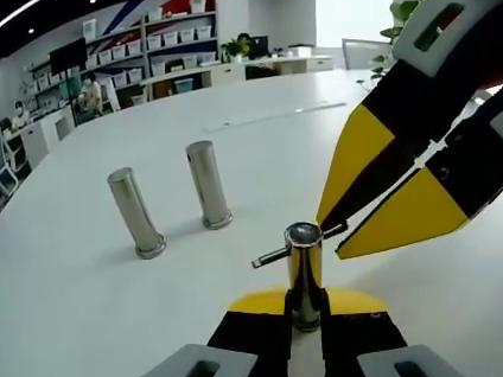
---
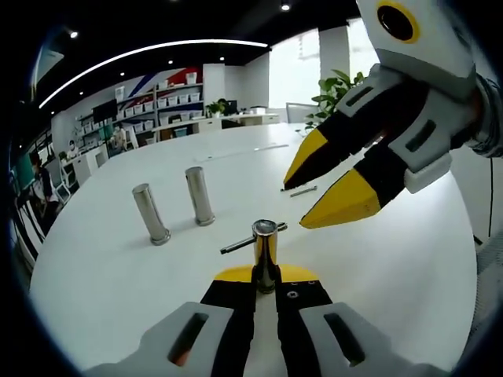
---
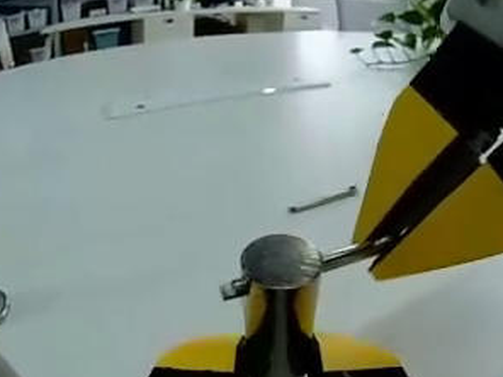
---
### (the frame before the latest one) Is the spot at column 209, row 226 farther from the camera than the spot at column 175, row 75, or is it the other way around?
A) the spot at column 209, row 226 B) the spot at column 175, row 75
B)

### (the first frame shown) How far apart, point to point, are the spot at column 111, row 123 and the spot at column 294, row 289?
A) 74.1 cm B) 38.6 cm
A)

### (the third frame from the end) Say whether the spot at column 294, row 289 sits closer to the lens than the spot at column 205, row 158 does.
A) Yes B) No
A)

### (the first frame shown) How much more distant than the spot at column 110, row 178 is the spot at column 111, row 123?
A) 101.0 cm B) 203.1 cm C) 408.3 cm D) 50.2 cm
D)

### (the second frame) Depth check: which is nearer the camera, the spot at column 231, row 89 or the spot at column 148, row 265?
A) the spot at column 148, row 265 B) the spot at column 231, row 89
A)

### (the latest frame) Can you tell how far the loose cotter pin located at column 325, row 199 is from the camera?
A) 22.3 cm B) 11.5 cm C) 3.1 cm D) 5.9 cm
A)

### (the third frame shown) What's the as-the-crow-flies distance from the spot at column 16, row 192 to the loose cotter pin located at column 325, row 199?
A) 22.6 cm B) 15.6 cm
A)

